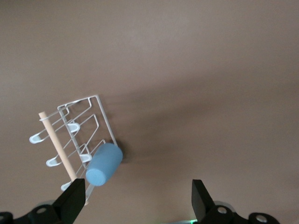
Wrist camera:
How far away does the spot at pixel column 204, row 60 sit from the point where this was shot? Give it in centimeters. Around 48.7 centimeters
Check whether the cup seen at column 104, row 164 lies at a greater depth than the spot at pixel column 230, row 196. No
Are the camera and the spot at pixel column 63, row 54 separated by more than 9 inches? Yes
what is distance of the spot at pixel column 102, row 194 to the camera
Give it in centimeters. Around 65.0 centimeters
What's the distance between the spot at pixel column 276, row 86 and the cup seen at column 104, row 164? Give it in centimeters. Around 51.3 centimeters
